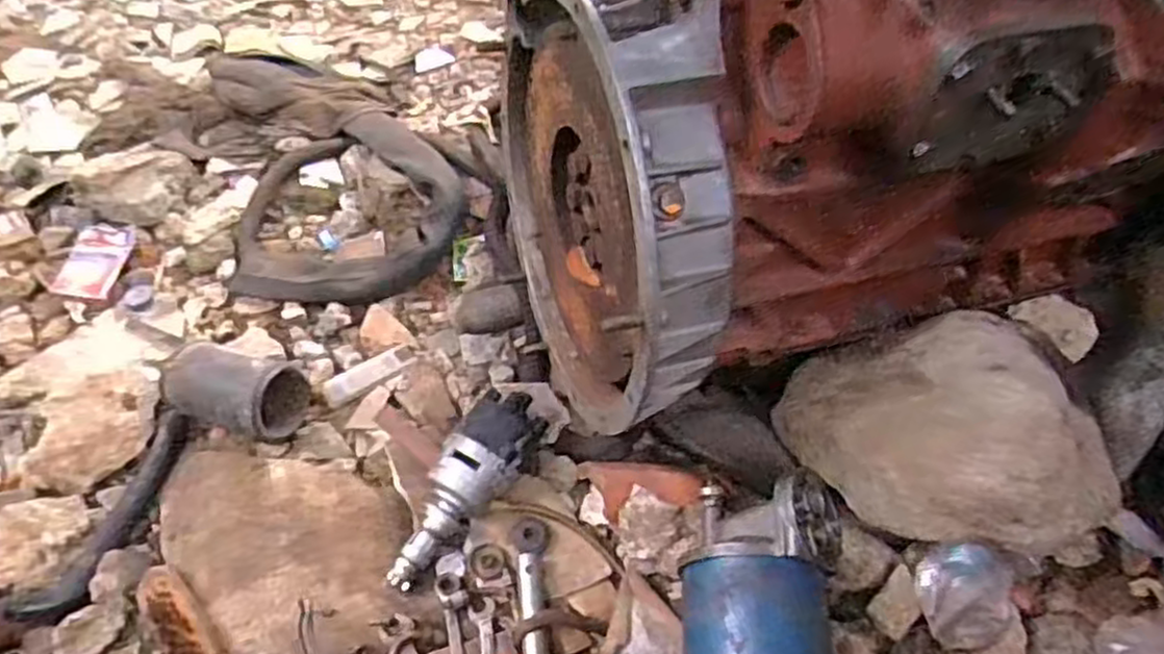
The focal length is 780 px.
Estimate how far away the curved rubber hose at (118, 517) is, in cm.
70.9
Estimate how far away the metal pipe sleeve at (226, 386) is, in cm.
77.4
